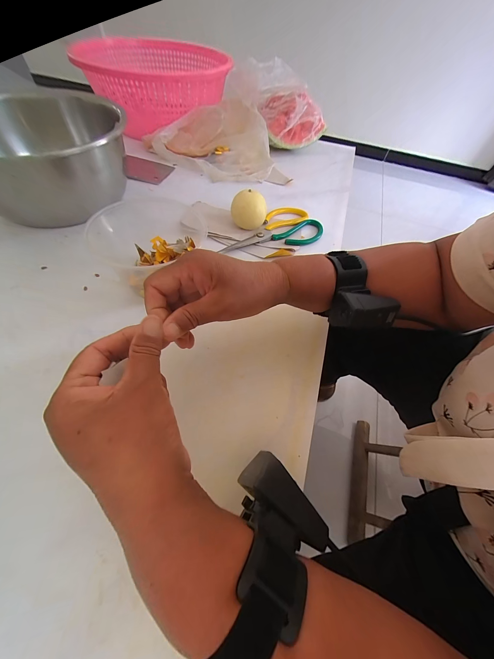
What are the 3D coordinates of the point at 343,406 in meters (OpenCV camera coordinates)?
(0.290, 0.230, 0.704)

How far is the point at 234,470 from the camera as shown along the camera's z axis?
0.745 ft

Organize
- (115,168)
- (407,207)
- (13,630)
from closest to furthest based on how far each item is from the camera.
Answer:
(13,630) < (115,168) < (407,207)

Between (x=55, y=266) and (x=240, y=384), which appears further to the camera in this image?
(x=55, y=266)

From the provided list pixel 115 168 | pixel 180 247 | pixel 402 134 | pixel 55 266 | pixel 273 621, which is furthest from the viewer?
pixel 402 134

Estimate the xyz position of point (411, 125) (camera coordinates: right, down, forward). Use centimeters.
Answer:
(74.4, -92.2, 106.4)

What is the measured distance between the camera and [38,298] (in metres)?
0.319

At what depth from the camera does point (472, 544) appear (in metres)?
0.213

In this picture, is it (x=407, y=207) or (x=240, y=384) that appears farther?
(x=407, y=207)

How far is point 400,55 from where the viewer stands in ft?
2.746

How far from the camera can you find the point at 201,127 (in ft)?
1.592

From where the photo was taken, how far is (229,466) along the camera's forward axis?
0.228 m

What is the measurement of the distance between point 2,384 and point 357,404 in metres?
0.755

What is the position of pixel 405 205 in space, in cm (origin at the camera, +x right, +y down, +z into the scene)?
(82.8, -64.8, 122.5)

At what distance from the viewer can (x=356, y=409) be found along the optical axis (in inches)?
27.23

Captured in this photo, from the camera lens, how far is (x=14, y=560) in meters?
0.182

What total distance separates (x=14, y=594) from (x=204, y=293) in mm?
264

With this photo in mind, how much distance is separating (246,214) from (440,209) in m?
1.411

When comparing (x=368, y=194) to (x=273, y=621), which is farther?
(x=368, y=194)

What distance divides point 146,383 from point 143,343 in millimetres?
31

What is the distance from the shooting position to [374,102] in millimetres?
906

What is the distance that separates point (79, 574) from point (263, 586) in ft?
0.524

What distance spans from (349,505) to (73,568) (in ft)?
1.938
